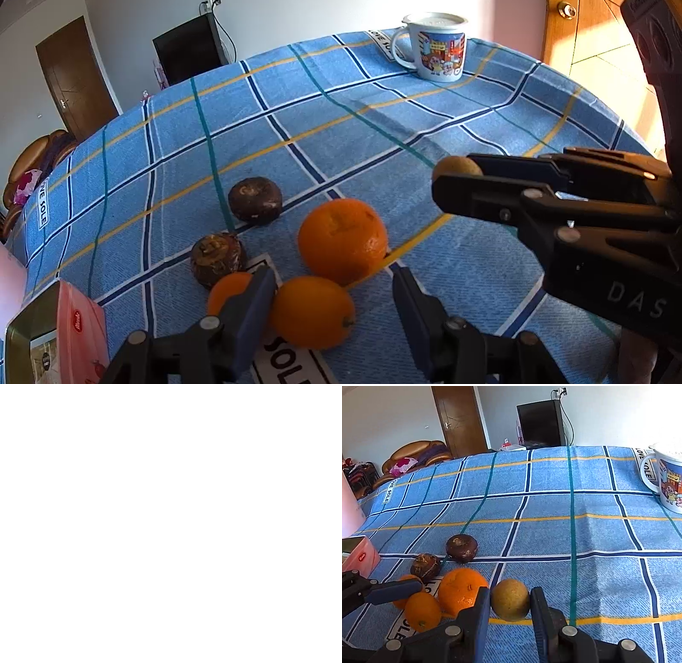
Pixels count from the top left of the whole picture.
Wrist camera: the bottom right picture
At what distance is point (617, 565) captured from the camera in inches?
6.84

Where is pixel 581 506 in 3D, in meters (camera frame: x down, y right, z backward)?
(-0.027, 0.103, -0.281)

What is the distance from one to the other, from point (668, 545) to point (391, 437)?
4.597 meters

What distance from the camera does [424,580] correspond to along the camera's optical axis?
0.203 m

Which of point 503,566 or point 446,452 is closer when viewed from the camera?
point 503,566

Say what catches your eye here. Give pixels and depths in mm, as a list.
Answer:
- blue checked tablecloth [603, 577]: 166 mm
- yellow-brown fruit [510, 599]: 107 mm

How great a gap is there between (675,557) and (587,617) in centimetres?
13.4

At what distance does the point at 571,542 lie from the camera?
220 millimetres

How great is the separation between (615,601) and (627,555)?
0.063 m

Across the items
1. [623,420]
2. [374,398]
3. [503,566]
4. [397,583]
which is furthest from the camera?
[374,398]

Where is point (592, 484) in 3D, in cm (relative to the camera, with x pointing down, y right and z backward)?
(-7.1, 14.0, -32.4)

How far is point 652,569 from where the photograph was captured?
16.3 cm

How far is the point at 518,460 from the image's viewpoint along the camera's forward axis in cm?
38.9

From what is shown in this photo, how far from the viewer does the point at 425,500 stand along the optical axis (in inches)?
16.22

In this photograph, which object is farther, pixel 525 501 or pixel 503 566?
pixel 525 501

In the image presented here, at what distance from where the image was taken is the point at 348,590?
0.373 ft

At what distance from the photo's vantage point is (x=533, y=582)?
0.183 meters

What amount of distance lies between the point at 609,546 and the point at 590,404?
141.3 centimetres
